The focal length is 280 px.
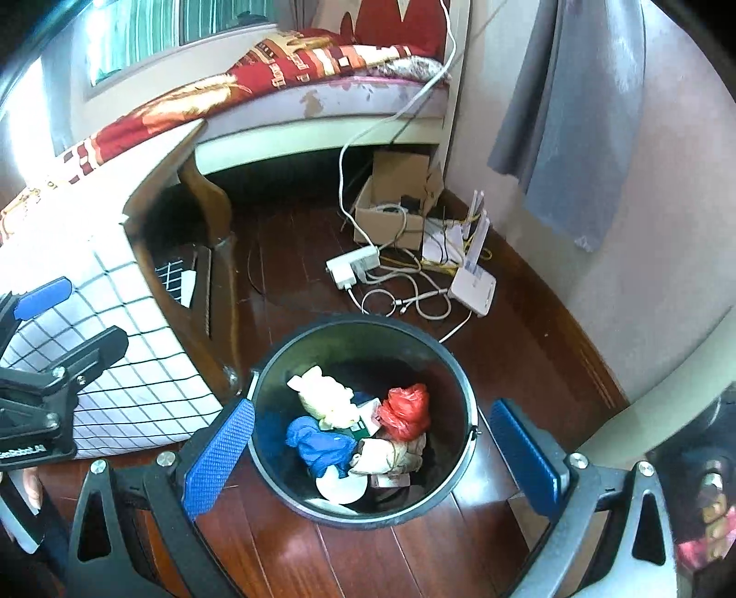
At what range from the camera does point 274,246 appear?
81.5cm

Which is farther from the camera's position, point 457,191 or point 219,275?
point 457,191

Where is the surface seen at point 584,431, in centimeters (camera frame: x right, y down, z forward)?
(48.7, 26.0, 46.7)

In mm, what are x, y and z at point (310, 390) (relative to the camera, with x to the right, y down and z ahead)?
(-78, 94, 350)

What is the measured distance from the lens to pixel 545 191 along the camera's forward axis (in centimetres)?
38.1

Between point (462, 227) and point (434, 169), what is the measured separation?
0.226m

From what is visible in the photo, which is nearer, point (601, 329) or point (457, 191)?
point (601, 329)

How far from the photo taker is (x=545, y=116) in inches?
13.14

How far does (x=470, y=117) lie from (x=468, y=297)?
1.932 ft

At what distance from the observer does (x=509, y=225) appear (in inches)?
28.28

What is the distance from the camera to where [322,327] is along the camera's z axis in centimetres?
33.3

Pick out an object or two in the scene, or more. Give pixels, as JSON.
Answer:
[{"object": "red quilt", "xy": [295, 60]}]

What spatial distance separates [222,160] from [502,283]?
85.7 centimetres

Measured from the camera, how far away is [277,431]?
0.315 m

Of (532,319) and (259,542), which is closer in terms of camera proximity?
(259,542)

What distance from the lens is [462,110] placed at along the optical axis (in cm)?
70.0

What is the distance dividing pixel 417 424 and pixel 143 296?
0.349 m

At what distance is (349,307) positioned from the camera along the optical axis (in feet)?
2.199
